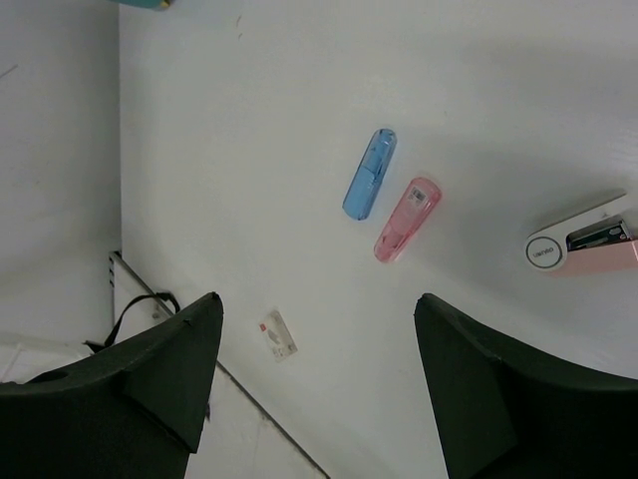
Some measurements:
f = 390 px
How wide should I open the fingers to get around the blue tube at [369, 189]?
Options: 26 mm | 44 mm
26 mm
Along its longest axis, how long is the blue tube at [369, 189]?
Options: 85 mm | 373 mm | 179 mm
85 mm
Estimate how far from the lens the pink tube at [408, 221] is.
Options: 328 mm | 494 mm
328 mm
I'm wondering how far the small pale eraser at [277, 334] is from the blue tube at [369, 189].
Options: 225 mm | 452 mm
225 mm
